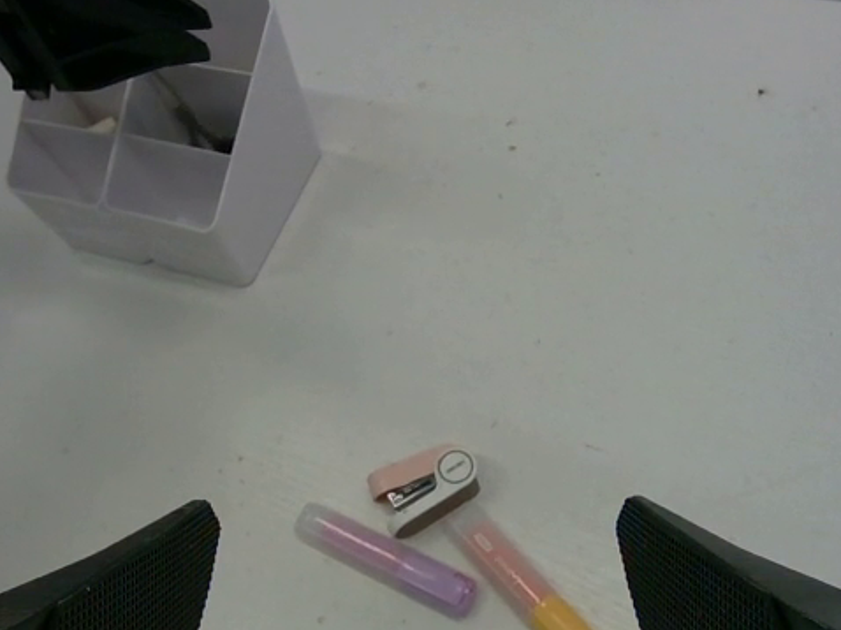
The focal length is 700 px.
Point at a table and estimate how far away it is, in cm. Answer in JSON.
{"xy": [690, 233], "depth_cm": 47.7}
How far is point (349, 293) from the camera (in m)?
0.505
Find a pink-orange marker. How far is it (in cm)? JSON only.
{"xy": [528, 599], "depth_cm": 38.3}
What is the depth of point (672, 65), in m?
0.541
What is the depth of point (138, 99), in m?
0.482
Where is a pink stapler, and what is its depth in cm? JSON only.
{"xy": [424, 481], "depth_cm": 41.4}
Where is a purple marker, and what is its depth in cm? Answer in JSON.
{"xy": [384, 560], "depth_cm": 40.7}
